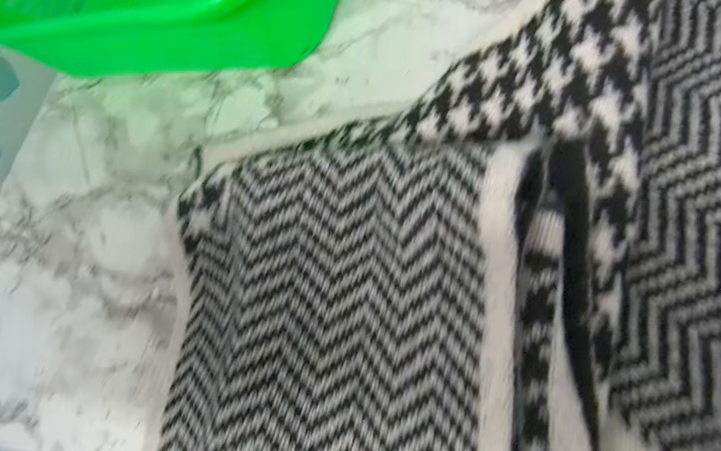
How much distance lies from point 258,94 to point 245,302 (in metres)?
0.178

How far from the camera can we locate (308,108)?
1.287 ft

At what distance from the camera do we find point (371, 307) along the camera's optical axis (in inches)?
10.49

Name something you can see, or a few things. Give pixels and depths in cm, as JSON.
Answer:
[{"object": "basket", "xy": [182, 43], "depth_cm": 38.6}]

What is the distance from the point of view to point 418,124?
29.5 cm

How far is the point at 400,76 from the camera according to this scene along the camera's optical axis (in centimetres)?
36.5

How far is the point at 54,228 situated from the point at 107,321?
4.74 inches

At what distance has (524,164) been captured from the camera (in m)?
0.240

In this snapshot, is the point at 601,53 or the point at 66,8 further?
the point at 66,8

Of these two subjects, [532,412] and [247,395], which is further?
[247,395]

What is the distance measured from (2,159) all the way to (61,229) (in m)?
0.202

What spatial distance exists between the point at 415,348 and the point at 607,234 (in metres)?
0.094

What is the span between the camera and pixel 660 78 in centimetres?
26.1

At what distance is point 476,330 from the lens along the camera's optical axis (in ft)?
0.760

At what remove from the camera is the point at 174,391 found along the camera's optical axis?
0.315 m

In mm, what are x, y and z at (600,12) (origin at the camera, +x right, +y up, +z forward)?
(111, 91, 244)

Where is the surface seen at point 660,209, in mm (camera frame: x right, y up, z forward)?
(134, 7, 241)

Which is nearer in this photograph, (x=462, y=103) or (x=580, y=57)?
(x=580, y=57)
